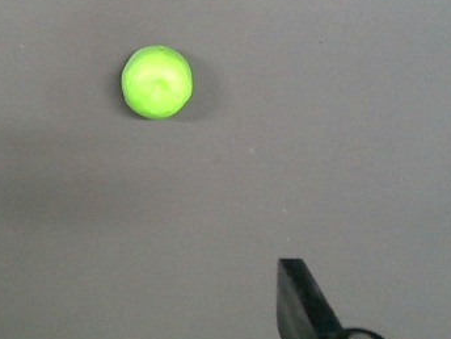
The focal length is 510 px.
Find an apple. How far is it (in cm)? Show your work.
Position in the image: (156, 83)
Edge pixels: (156, 45), (156, 118)
Size in pixels = 118 − 45 = 73 px
True size ≈ 7.8 cm
Distance = focal length × true size ÷ size in pixels = 510 × 7.8 ÷ 73 = 54.5 cm
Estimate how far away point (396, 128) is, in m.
0.60
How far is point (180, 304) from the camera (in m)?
0.65
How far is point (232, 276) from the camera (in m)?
0.64
